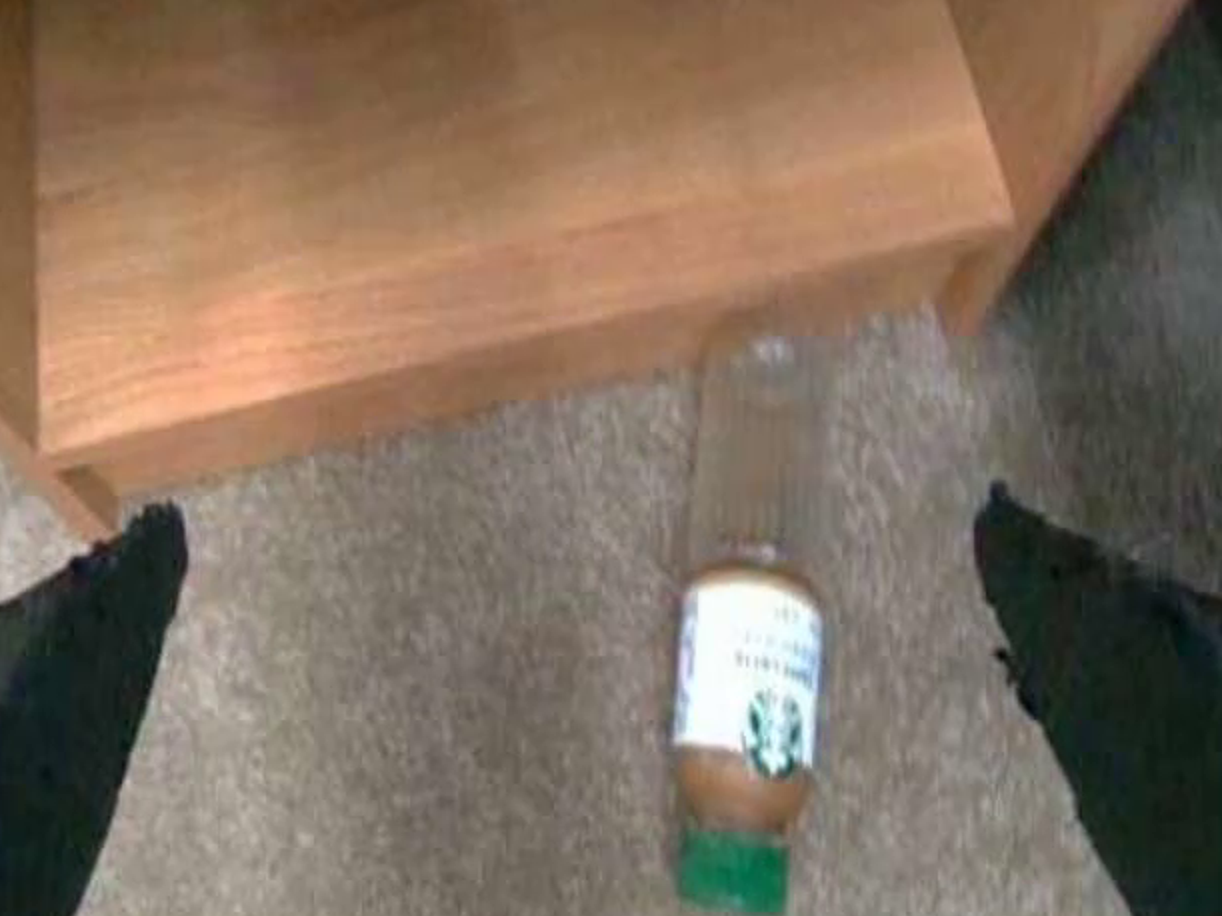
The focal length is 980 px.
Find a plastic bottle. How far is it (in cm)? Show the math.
Position in the image: (749, 617)
Edge pixels: (683, 618), (823, 629)
Size in the image = √((823 − 683)² + (629 − 618)²) = 140 px
True size ≈ 5.1 cm
Distance = focal length × true size / size in the image = 980 × 5.1 / 140 = 35.7 cm
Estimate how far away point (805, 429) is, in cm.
42.0
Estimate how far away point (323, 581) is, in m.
0.423
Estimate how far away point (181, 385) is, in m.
0.377
